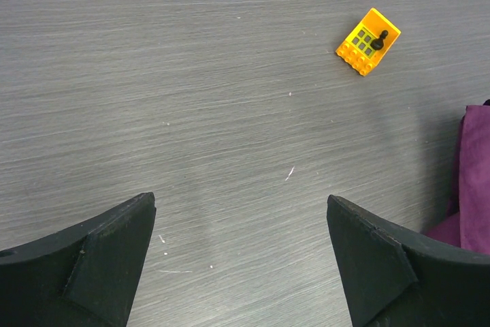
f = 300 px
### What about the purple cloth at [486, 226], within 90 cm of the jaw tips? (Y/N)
Y

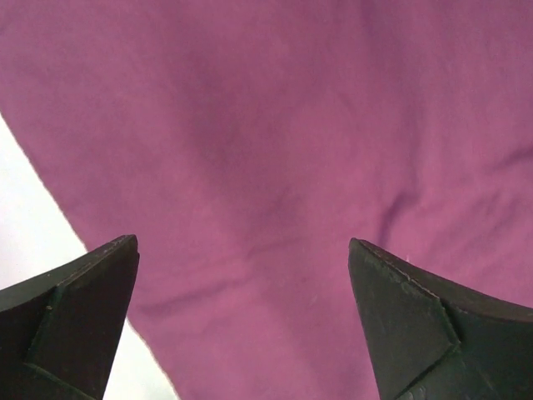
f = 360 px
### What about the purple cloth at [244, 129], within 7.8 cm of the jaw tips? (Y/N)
N

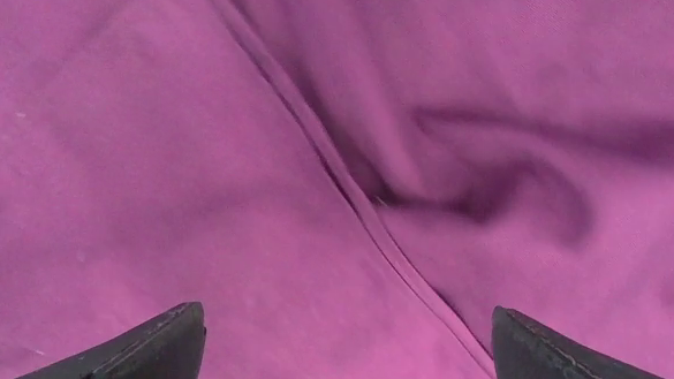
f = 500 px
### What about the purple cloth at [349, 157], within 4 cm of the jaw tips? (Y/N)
N

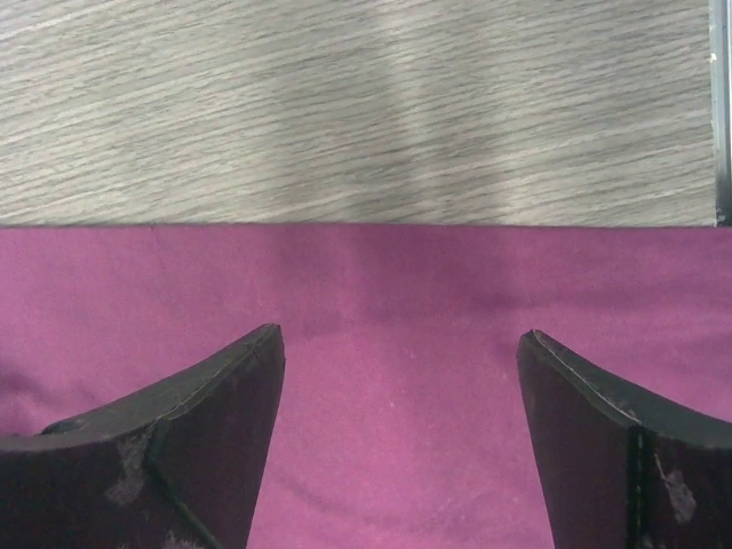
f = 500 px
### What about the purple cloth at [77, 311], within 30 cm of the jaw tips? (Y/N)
Y

